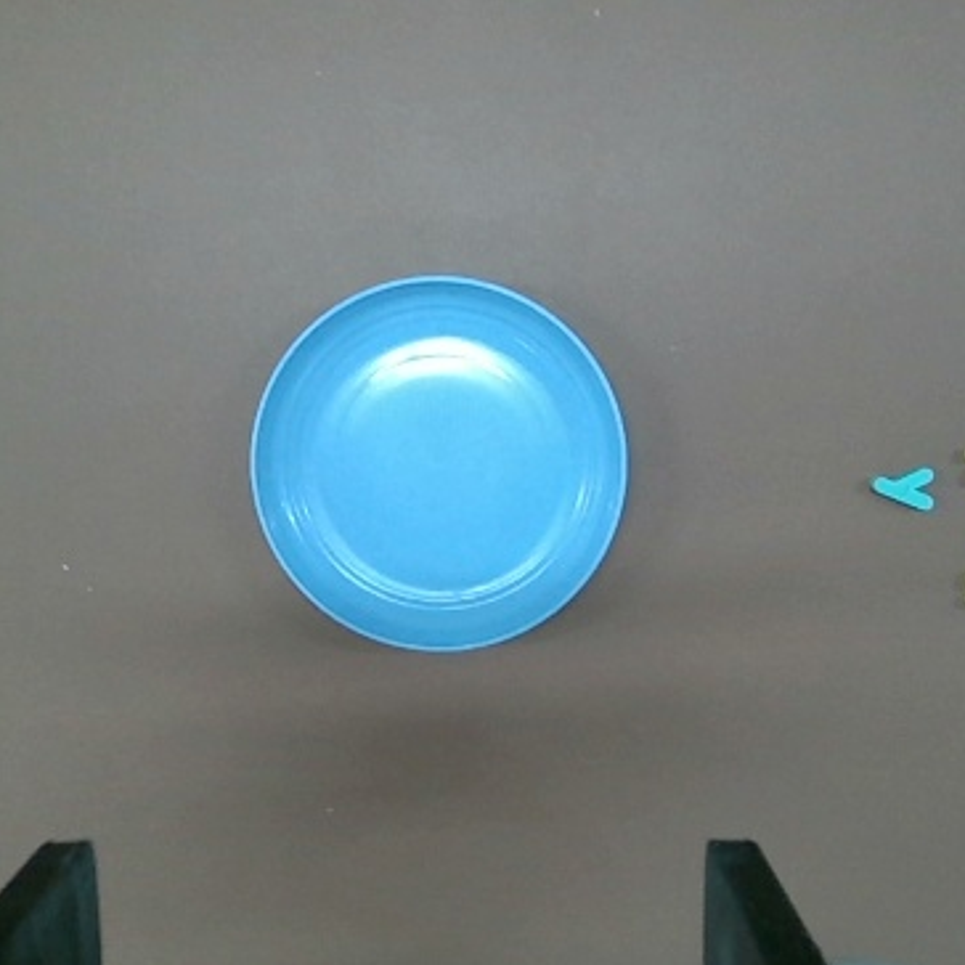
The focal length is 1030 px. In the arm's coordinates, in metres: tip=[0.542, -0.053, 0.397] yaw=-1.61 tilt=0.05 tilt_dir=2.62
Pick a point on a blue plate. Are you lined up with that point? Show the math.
Blue plate: at (436, 465)
Spot straight below the gripper: (468, 492)
Error right in the picture ≈ -0.018 m
Error up in the picture ≈ 0.015 m
Picture right, in the arm's axes = (cos(yaw), sin(yaw)) = (cos(-1.61), sin(-1.61)) = (-0.039, -0.999)
Picture up, in the arm's axes = (-sin(yaw), cos(yaw)) = (0.999, -0.039)
Move = error right × picture right + error up × picture up = -0.018 × (-0.039, -0.999) + 0.015 × (0.999, -0.039) = (0.016, 0.017) m
Target = tip + move = (0.542, -0.053) + (0.016, 0.017) = (0.558, -0.036) m
Distance to move = √(0.016² + 0.017²) = 0.023 m
Lined up (within 0.02 m)? 0.023 ≥ 0.02, so no
